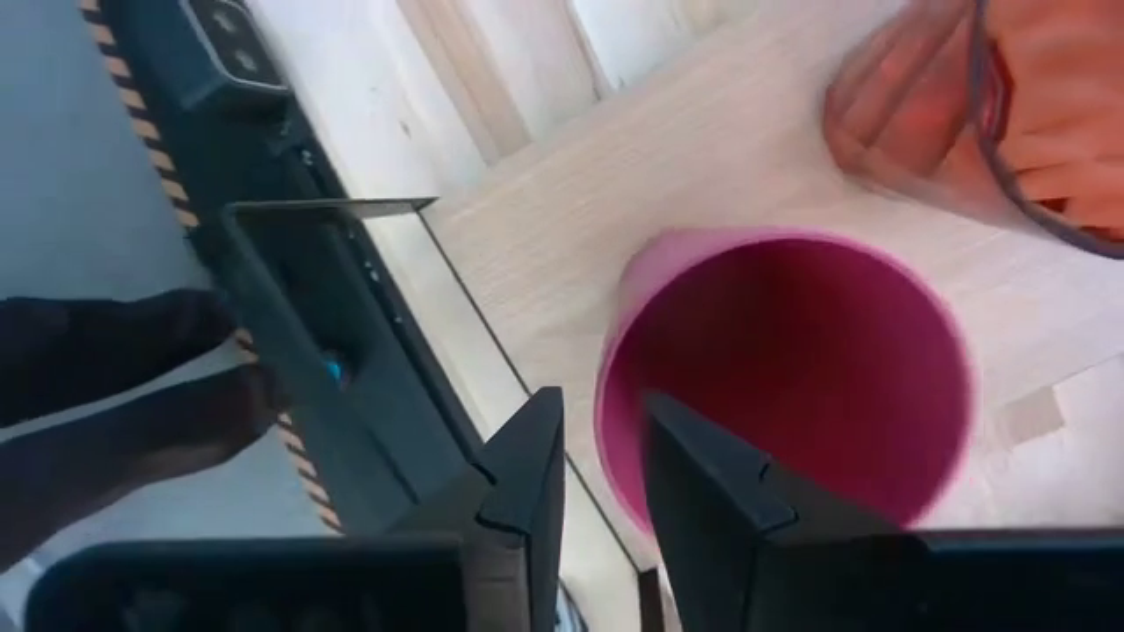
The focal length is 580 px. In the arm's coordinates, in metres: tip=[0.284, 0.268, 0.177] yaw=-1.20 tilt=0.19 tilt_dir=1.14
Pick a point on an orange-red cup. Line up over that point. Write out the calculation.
Orange-red cup: pixel (984, 106)
Going straight down, the gripper lands at: (628, 288)
Gap right in the picture ≈ 0.074 m
Gap up in the picture ≈ 0.059 m
Picture right, in the arm's axes = (cos(yaw), sin(yaw)) = (cos(-1.20), sin(-1.20)) = (0.362, -0.932)
Picture up, in the arm's axes = (-sin(yaw), cos(yaw)) = (0.932, 0.362)
Move = gap right × picture right + gap up × picture up = 0.074 × (0.362, -0.932) + 0.059 × (0.932, 0.362) = (0.082, -0.048) m
Goal = tip + move = (0.284, 0.268) + (0.082, -0.048) = (0.366, 0.220) m
Length of the move = √(0.082² + (-0.048)²) = 0.095 m
Already lined up (within 0.02 m)? 0.095 ≥ 0.02, so no
